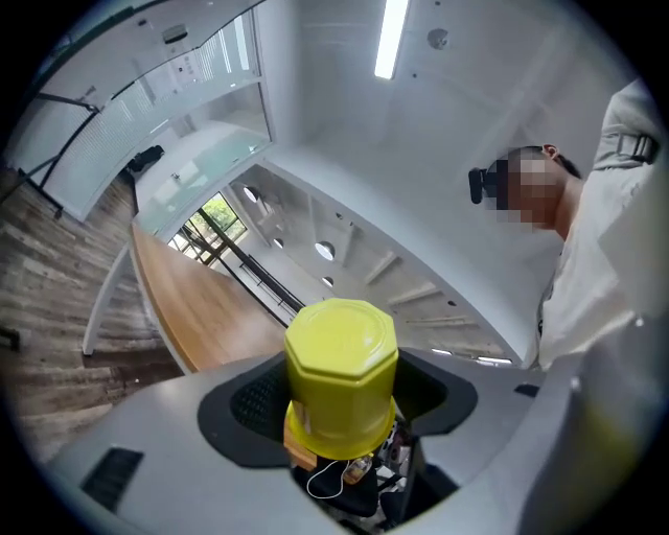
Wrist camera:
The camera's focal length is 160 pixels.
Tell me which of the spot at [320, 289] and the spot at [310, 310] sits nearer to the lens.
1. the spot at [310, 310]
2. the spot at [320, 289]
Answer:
1
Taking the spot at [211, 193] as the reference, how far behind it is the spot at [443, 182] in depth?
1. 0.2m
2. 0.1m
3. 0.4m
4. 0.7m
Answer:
3
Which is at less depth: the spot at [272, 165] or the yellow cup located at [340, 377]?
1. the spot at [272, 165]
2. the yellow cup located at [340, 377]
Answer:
2
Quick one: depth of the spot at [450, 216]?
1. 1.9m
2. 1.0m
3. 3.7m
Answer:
1
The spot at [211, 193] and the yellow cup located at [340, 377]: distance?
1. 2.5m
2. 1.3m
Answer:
1
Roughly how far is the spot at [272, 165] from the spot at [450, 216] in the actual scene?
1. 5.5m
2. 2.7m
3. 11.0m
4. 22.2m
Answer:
2
